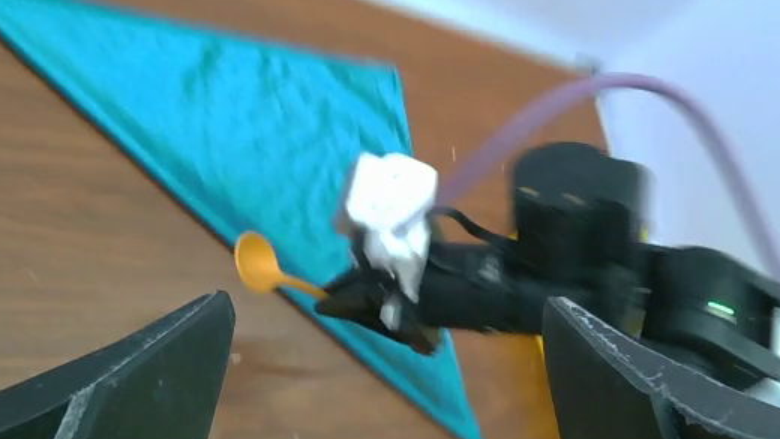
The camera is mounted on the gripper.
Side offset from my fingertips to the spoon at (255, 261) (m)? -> Left: 0.101 m.
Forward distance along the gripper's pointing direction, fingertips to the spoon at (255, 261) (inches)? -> 6.4 in.
